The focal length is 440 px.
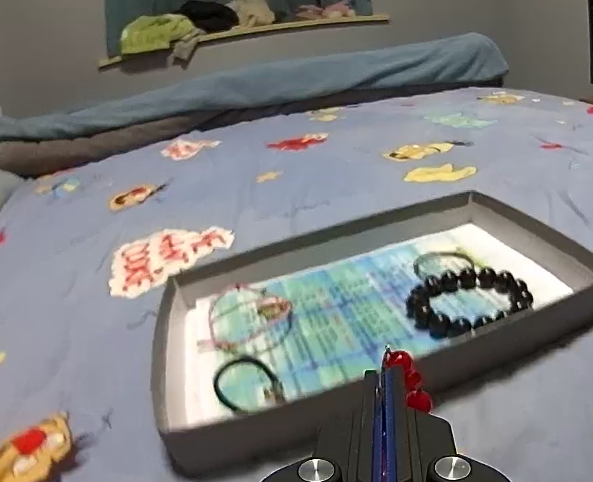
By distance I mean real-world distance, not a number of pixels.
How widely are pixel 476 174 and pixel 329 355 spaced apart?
14.77 inches

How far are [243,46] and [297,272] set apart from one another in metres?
2.18

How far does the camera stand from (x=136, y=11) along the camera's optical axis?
222.2cm

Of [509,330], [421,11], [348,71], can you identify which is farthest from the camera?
[421,11]

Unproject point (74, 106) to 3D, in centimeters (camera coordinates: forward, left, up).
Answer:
(214.2, 125.5, 74.4)

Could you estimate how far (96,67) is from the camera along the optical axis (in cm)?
209.4

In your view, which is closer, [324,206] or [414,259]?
[414,259]

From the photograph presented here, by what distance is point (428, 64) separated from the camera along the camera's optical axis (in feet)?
4.16

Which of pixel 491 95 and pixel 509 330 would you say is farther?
pixel 491 95

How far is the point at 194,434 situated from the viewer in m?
0.20

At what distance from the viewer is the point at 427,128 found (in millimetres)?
837

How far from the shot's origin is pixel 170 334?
0.32 metres

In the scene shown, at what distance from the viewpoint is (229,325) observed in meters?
0.34

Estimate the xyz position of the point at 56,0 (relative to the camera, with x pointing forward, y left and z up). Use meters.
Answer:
(1.881, 1.373, 1.299)

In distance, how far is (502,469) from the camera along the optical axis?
177mm

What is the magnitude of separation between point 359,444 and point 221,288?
305 millimetres

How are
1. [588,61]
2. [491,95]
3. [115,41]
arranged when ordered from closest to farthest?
[491,95] < [588,61] < [115,41]

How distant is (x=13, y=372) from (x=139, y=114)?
997 millimetres

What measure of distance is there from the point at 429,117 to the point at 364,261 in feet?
2.15

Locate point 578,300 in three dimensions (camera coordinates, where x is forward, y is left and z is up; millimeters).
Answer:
(227, -171, -35)

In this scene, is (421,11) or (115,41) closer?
(115,41)

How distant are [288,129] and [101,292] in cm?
69.8

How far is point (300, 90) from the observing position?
125.4 centimetres
